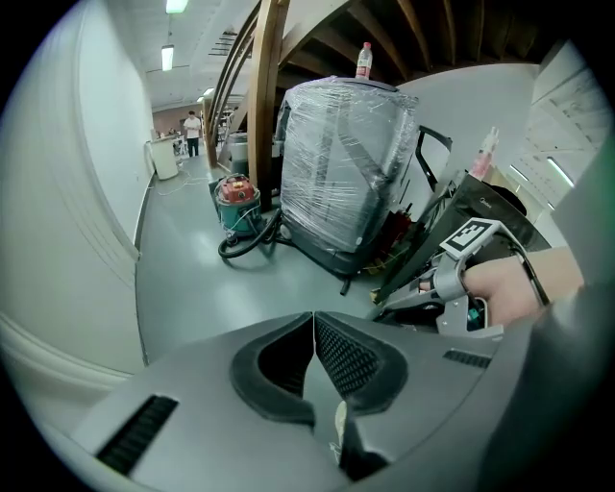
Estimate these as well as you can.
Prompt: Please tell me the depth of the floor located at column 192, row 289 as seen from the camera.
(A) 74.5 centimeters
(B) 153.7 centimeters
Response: (A) 74.5 centimeters

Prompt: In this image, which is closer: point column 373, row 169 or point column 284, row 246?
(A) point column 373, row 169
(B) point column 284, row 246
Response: (A) point column 373, row 169

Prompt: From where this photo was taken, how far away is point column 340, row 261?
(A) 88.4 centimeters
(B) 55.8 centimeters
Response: (A) 88.4 centimeters

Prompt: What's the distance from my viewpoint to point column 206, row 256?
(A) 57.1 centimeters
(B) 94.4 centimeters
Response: (B) 94.4 centimeters

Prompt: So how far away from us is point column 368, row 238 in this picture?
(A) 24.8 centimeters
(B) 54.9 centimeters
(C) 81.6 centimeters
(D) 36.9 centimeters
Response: (C) 81.6 centimeters

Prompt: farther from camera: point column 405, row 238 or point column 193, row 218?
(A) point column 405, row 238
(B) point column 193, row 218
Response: (B) point column 193, row 218

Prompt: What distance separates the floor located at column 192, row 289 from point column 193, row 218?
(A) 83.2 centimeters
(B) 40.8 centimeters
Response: (A) 83.2 centimeters

